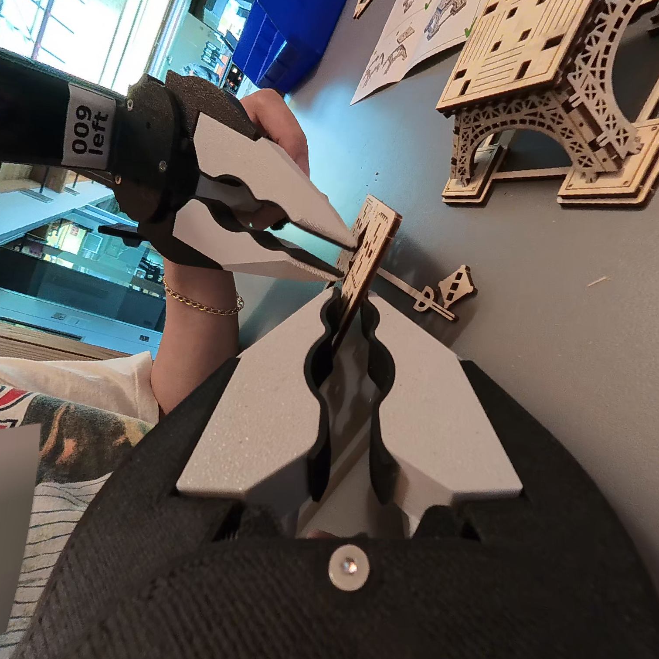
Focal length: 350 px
depth at the surface at <391, 179>: 22 cm
closer: the surface at <558, 409> or the surface at <404, 93>: The surface at <558, 409>
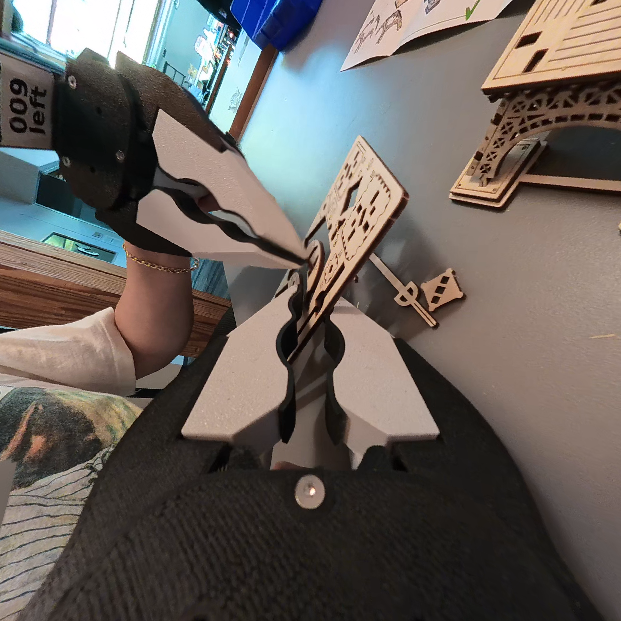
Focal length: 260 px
depth at the surface at <68, 210>: 441 cm
closer: the surface at <465, 255> or the surface at <97, 2>: The surface at <465, 255>
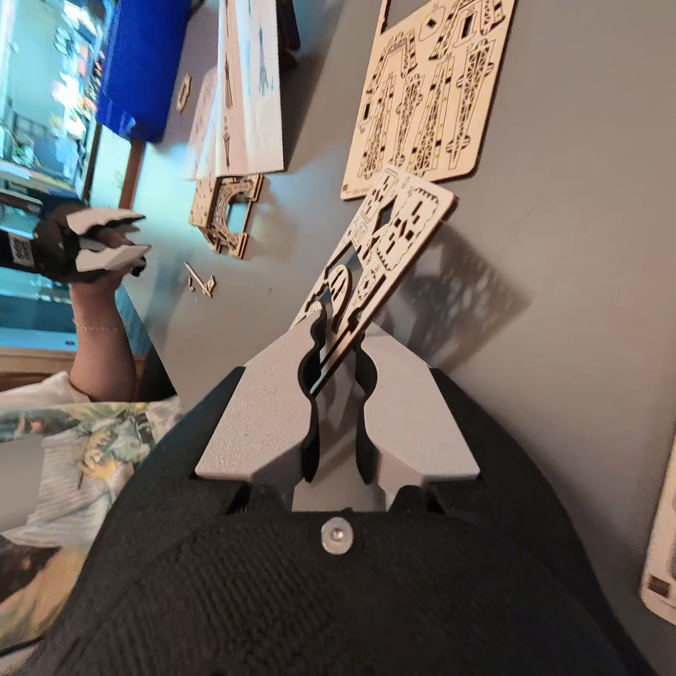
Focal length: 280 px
depth at the surface at <323, 11>: 24 cm
closer: the surface at <629, 365> or the surface at <506, 79>: The surface at <629, 365>
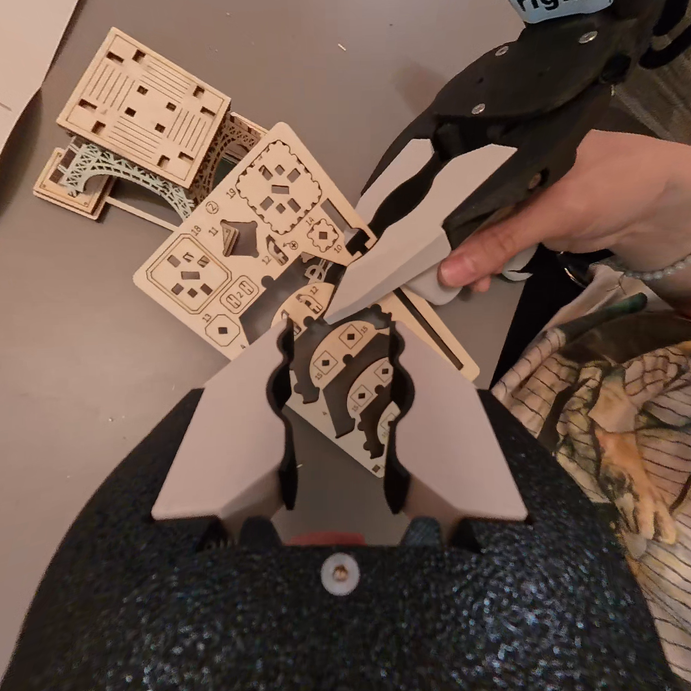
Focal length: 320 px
depth at the surface at <558, 519>: 6 cm
closer: the surface at <418, 104> or the surface at <15, 584>: The surface at <15, 584>
